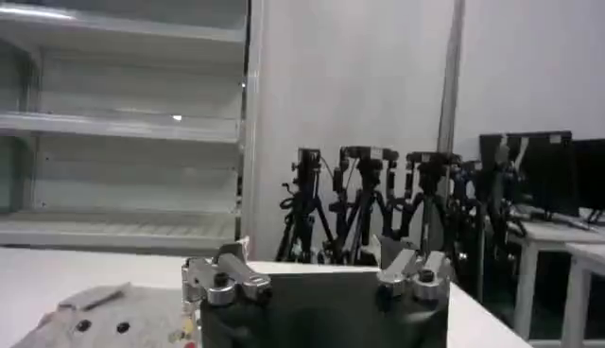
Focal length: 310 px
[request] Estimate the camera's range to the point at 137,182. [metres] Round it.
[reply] That's 1.38 m.
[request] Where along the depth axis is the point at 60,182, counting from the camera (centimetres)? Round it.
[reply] About 134 cm from the camera.
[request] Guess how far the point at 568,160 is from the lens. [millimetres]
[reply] It's about 1251 mm away.
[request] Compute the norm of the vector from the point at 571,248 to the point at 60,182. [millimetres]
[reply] My estimate is 1998 mm.
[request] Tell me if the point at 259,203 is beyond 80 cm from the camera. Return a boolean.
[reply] True
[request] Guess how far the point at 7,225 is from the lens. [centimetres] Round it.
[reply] The point at 7,225 sits about 105 cm away.
